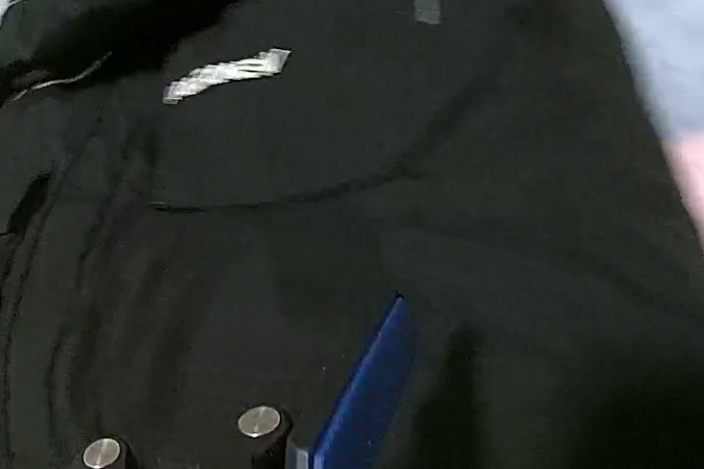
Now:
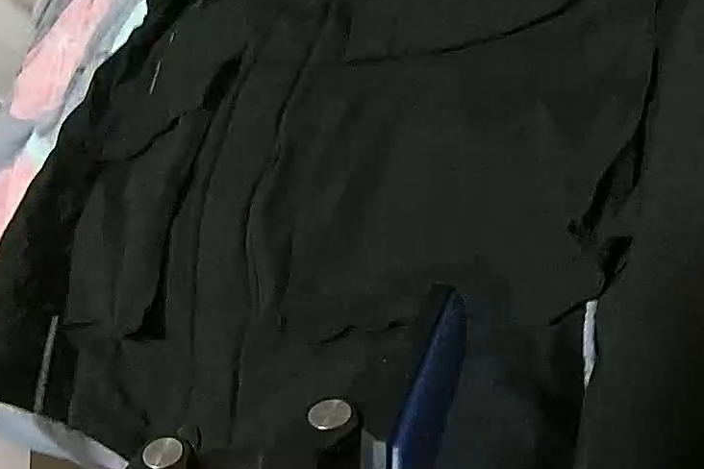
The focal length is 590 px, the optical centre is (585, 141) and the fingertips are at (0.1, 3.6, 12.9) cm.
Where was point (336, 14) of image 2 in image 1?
[142, 148]
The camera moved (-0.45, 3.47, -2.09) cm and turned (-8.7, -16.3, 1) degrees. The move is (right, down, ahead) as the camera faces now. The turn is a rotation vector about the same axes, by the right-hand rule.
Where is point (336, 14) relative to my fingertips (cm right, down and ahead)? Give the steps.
In image 1: (142, 148)
Lens distortion: too large to triangulate
Depth ≈ 28.4 cm
Right of the camera ≈ -13.1 cm
Down from the camera ≈ -6.7 cm
From the fingertips = (right, down, depth) - fingertips = (-13.1, -6.7, 28.4) - (0.1, 3.6, 12.9) = (-13.2, -10.3, 15.5) cm
Is that point where the fingertips would close? no
